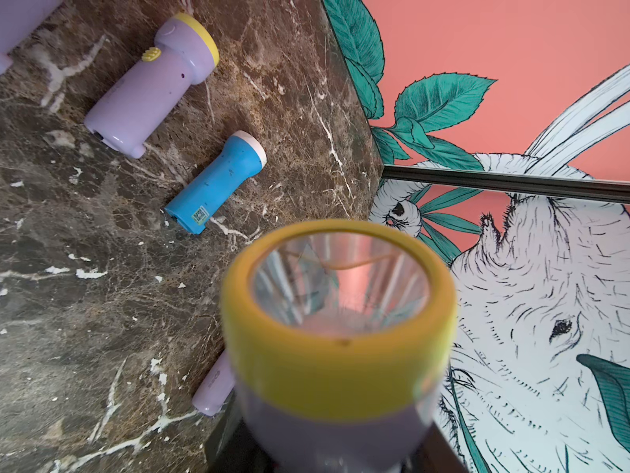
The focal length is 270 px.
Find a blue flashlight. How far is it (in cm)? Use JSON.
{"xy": [240, 161], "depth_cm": 29.4}
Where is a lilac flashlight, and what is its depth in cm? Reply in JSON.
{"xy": [127, 114], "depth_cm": 20.3}
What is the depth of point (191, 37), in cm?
22.4
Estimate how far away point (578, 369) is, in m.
0.55
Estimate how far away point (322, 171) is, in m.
0.51
